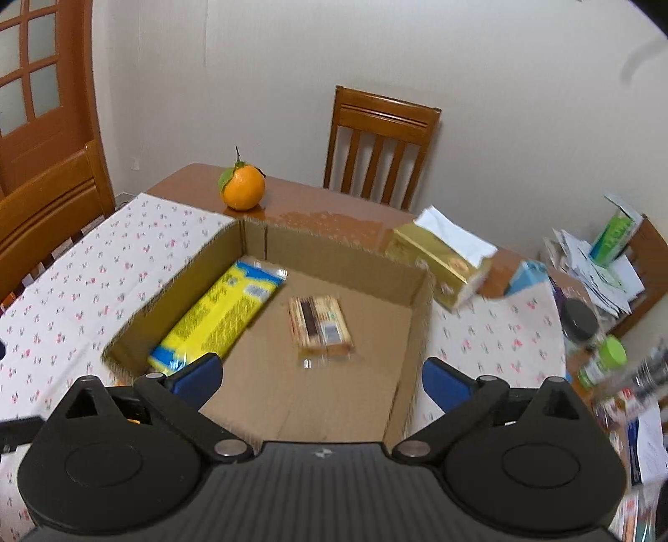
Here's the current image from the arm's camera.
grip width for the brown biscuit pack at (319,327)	5.7 centimeters
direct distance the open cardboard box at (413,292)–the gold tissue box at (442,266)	5.5 centimeters
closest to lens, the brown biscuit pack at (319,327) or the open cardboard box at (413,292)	the brown biscuit pack
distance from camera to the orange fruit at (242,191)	48.8 centimeters
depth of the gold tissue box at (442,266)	38.2 centimeters
